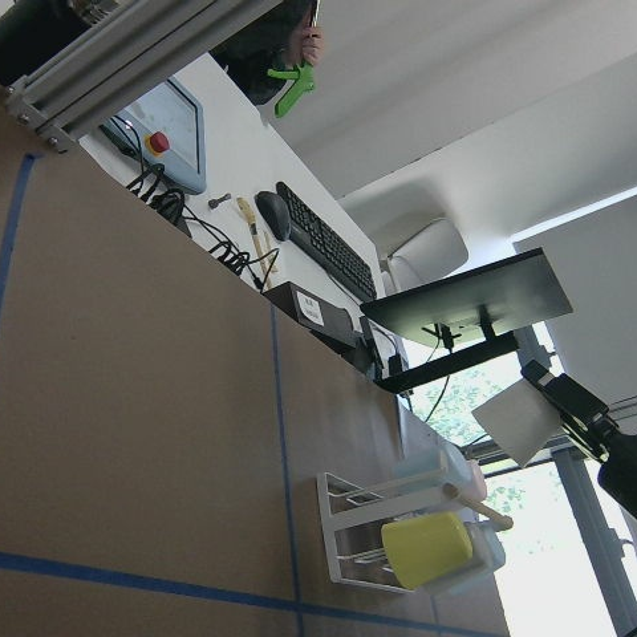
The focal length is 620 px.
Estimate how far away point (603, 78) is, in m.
2.098
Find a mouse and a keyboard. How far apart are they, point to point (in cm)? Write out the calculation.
Mouse: pixel (271, 205), depth ≈ 121.7 cm
Keyboard: pixel (312, 232), depth ≈ 138.7 cm
Difference in the image plane ≈ 9.5 cm
Depth difference = 138.7 − 121.7 = 17.0 cm
Distance = √(difference in the image plane² + depth difference²) = √(9.5² + 17.0²) = 19.5 cm
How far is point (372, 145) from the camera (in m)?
2.490
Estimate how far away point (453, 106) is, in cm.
233.4
